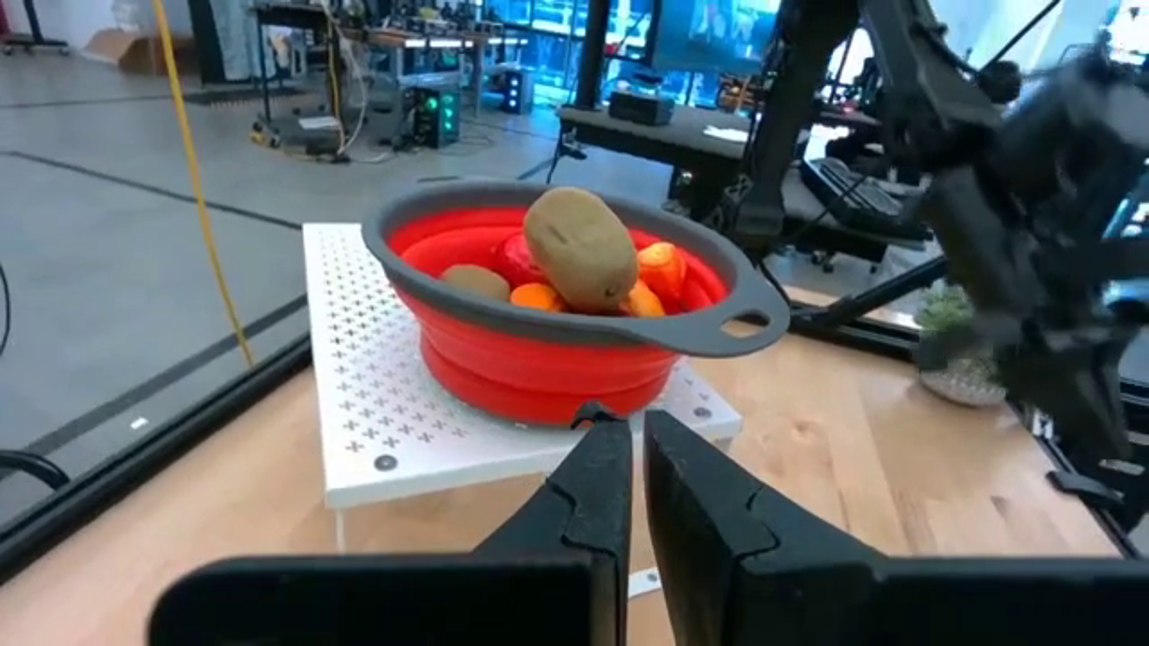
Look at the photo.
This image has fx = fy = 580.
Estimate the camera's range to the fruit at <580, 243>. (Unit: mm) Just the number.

281

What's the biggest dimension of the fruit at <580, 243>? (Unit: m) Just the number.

0.067

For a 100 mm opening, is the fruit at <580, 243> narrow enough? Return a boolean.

True

